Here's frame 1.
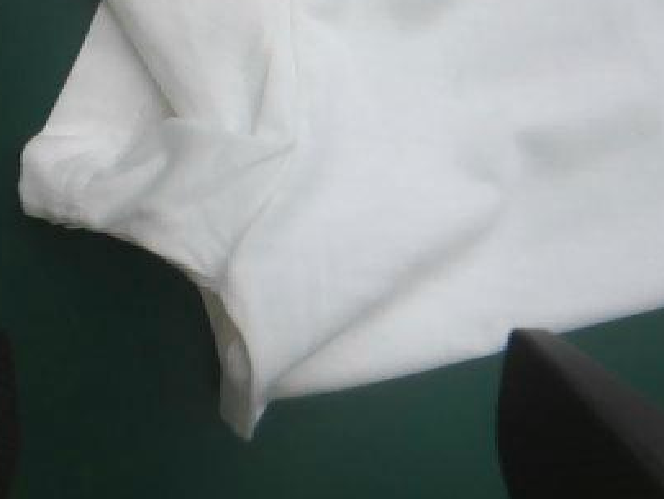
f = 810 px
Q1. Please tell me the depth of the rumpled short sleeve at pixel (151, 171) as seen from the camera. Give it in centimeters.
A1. I'd estimate 20.6 centimeters.

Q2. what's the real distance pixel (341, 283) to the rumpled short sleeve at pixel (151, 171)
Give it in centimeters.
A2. I'd say 5.9 centimeters.

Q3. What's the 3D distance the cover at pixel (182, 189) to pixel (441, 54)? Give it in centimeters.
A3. The distance is about 9.5 centimeters.

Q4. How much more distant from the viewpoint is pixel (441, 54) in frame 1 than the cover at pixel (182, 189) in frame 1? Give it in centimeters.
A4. That's about 4.5 centimeters.

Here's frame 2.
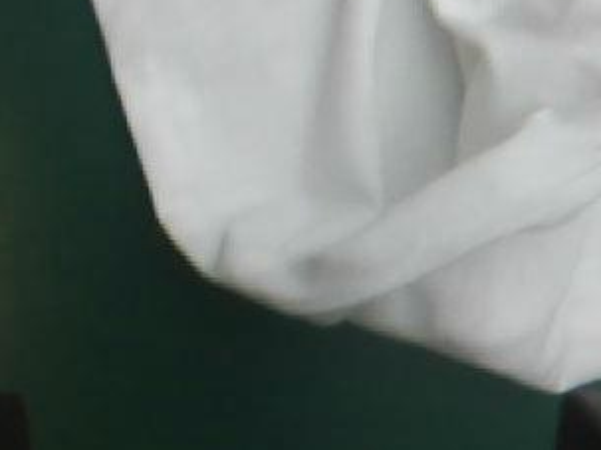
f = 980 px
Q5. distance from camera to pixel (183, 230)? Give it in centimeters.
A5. Roughly 20.2 centimeters.

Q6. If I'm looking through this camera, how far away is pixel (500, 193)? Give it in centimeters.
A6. That's 21.0 centimeters.

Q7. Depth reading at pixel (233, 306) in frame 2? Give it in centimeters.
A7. Maybe 22.4 centimeters.

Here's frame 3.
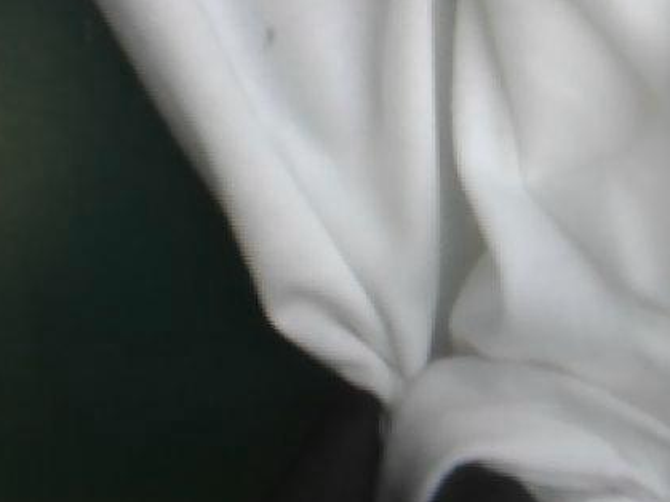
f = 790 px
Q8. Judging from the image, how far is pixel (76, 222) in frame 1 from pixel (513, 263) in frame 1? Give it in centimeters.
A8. Just about 13.2 centimeters.

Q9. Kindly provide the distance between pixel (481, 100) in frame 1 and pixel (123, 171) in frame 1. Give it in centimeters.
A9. It's about 11.1 centimeters.

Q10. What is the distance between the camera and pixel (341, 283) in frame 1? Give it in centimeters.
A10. 22.1 centimeters or so.

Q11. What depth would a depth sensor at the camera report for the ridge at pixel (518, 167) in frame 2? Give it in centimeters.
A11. The camera is 21.1 centimeters from the ridge at pixel (518, 167) in frame 2.

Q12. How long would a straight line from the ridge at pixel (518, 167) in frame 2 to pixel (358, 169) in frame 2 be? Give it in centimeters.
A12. Close to 3.7 centimeters.

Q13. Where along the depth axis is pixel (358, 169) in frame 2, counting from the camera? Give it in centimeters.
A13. The camera is 20.1 centimeters from pixel (358, 169) in frame 2.

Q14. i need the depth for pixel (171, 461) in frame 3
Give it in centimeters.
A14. I'd say 11.8 centimeters.

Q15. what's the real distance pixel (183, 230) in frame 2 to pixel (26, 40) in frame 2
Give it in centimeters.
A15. 5.5 centimeters

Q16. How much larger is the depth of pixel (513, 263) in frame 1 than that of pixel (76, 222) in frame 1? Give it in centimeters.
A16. Approximately 4.7 centimeters.

